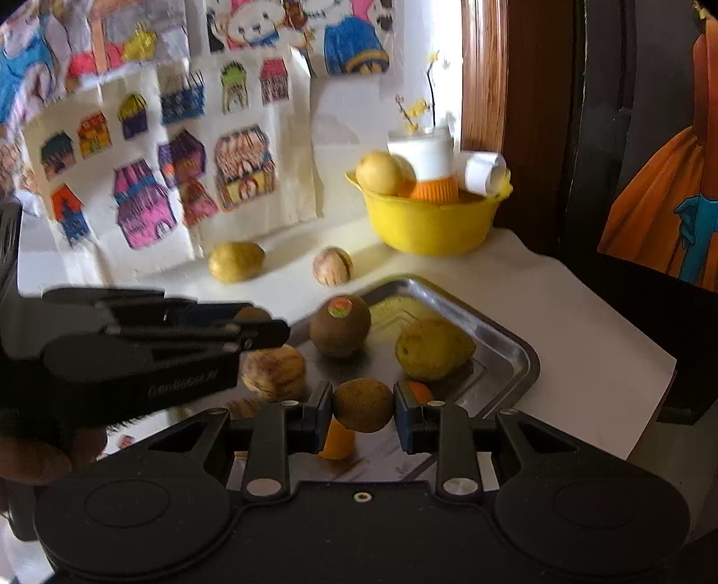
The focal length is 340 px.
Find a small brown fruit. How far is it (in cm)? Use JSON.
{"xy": [362, 404], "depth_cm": 11.8}
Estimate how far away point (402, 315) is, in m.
0.357
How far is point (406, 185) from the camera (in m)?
0.374
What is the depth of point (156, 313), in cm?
17.5
